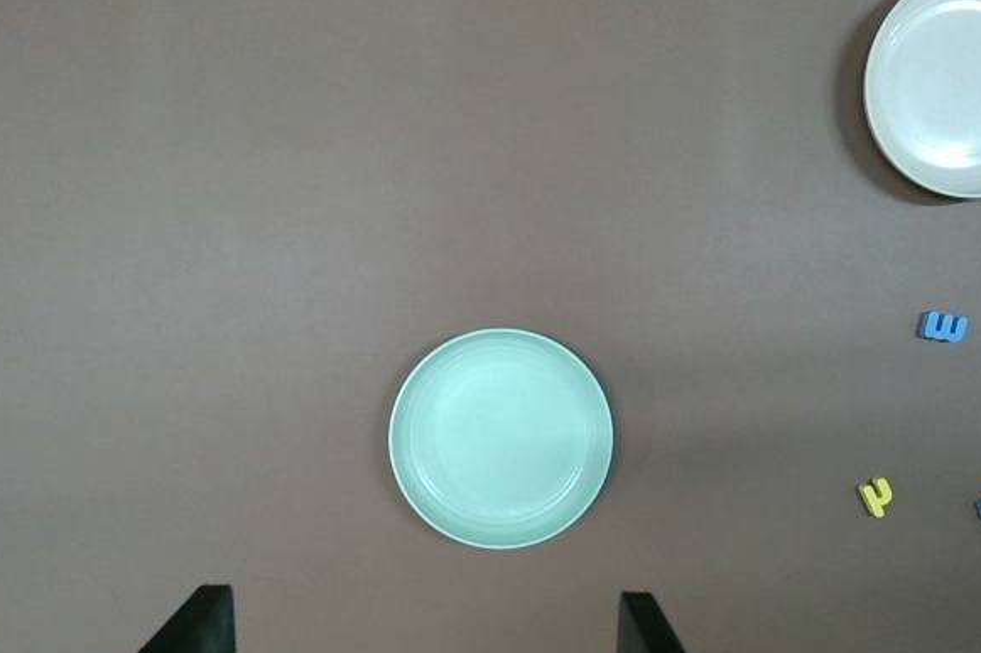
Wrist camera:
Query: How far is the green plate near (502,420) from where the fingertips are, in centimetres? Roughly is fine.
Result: 44
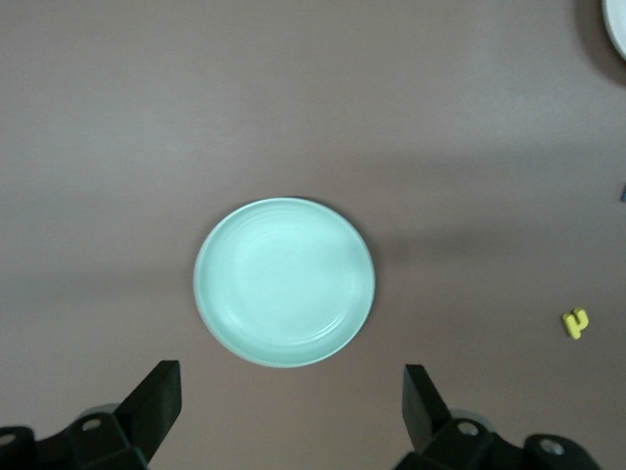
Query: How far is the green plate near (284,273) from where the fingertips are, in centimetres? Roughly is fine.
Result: 28
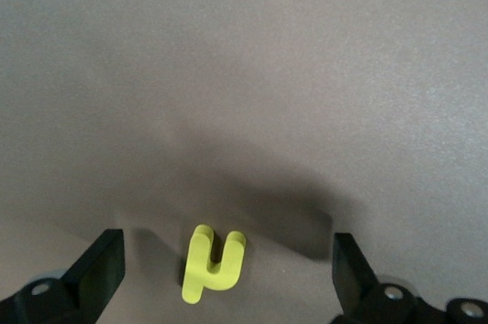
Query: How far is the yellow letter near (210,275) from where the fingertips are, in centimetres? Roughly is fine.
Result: 2
